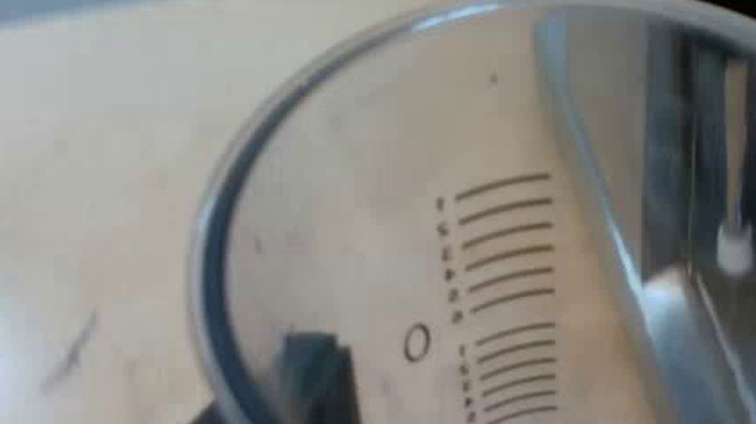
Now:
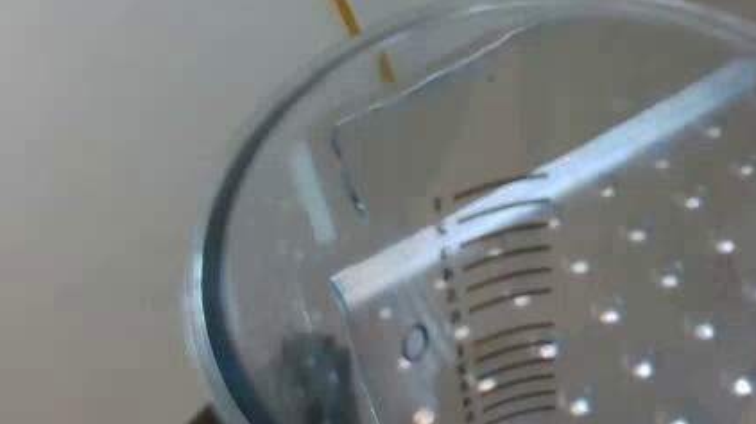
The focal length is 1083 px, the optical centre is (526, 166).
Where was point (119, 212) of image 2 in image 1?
out of view
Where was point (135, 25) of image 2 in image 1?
out of view
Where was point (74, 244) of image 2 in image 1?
out of view
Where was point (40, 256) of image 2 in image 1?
out of view
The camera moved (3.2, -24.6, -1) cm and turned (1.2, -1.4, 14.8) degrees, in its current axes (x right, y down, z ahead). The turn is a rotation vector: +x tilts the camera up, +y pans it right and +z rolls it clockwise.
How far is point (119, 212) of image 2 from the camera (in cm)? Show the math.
Match in image 1: out of view, so can't triangulate
Depth ~ 103.6 cm
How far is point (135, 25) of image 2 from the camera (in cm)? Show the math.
Match in image 1: out of view, so can't triangulate
Depth ~ 93.9 cm
